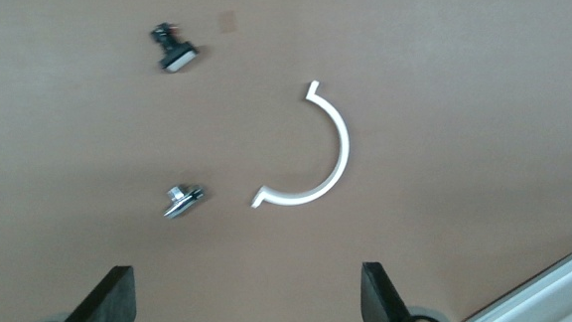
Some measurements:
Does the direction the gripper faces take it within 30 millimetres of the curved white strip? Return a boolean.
false
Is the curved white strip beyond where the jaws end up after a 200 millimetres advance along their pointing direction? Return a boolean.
true
